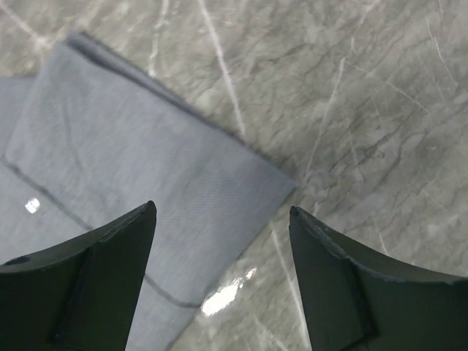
<question>The grey cloth near 104,139, left of the hand or right of it? Tell me briefly.</question>
<answer>For the grey cloth near 104,139, it's left.</answer>
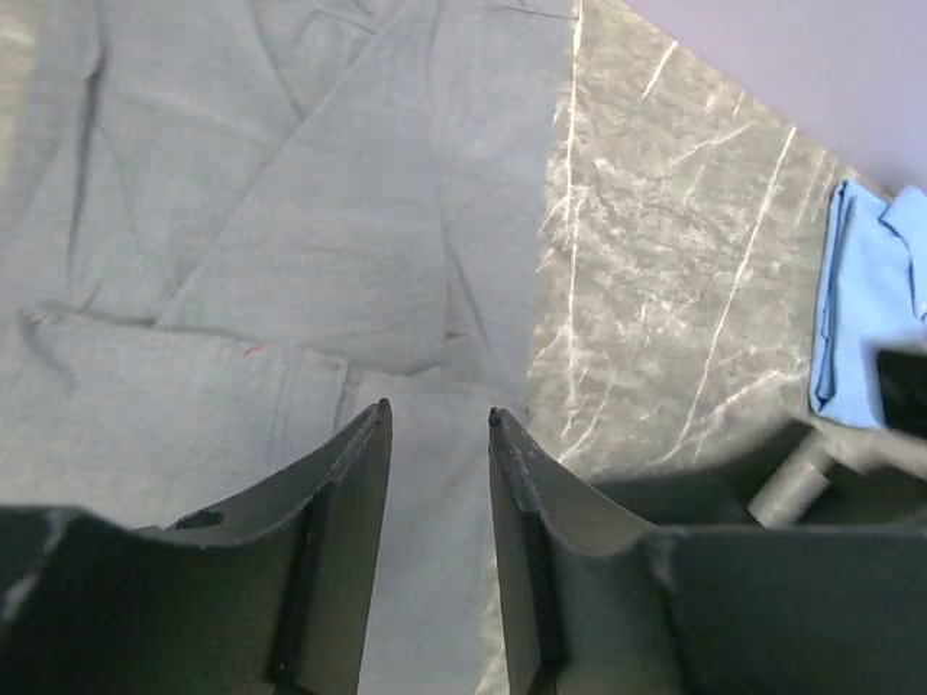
<question>The grey cloth near 271,201, left of the hand or right of it? Tell me briefly.</question>
<answer>For the grey cloth near 271,201, it's left.</answer>
